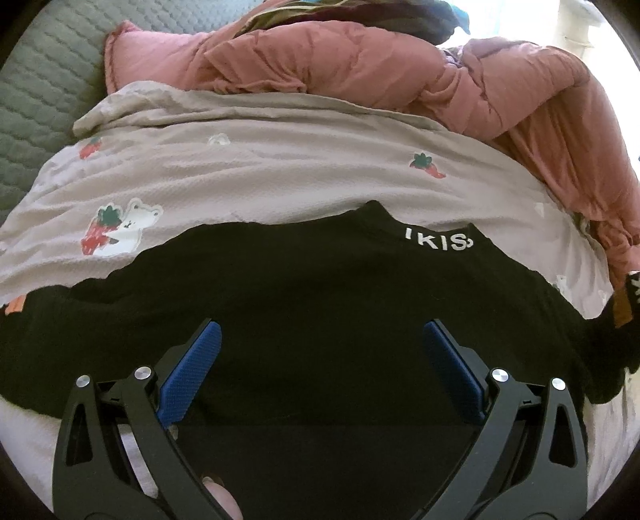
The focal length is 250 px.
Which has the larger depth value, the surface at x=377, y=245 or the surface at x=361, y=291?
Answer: The surface at x=377, y=245
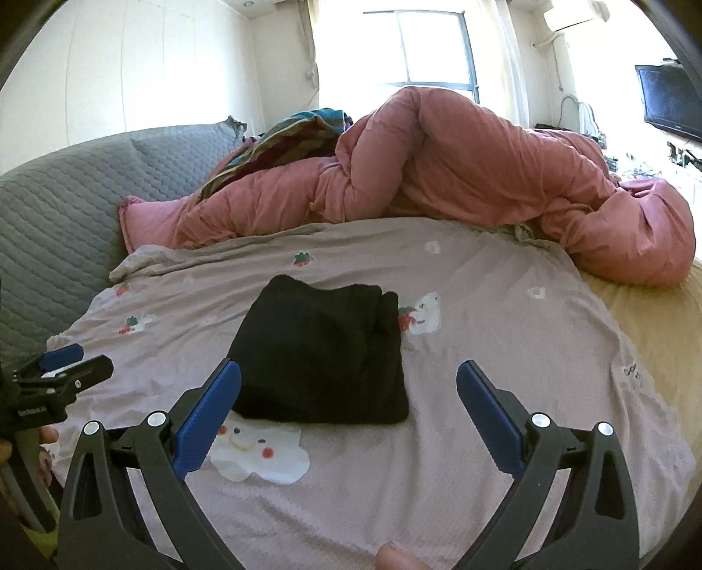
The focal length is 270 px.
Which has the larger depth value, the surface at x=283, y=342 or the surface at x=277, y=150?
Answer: The surface at x=277, y=150
